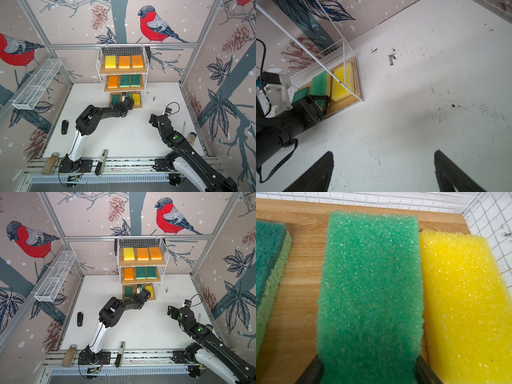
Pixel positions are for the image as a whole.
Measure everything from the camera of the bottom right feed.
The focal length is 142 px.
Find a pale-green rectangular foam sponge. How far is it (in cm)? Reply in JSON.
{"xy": [369, 292], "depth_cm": 8.5}
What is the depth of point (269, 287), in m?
0.100
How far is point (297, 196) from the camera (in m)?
0.153
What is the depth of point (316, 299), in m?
0.114
